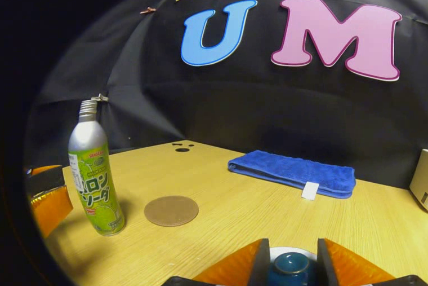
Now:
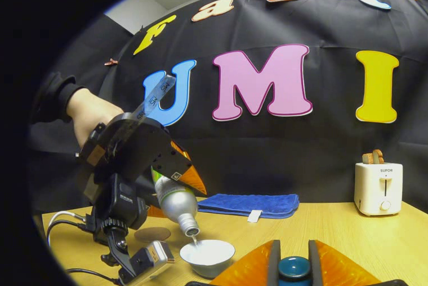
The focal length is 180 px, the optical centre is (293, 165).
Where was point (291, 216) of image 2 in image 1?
[351, 198]
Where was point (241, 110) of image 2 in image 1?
[311, 57]
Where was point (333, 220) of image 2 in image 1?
[397, 212]
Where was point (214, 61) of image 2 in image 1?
[282, 3]
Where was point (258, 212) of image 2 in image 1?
[315, 186]
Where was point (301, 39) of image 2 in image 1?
[391, 6]
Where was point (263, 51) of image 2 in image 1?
[346, 5]
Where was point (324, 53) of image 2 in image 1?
[417, 26]
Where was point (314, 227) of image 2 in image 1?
[381, 217]
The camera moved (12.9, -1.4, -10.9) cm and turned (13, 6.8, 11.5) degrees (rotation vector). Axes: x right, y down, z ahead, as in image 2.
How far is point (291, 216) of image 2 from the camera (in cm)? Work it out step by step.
Match in image 1: (351, 198)
Lens distortion: too large to triangulate
Depth by eye ≈ 54.6 cm
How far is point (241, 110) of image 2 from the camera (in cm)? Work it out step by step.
Match in image 1: (311, 57)
Lens distortion: too large to triangulate
Depth by eye ≈ 63.1 cm
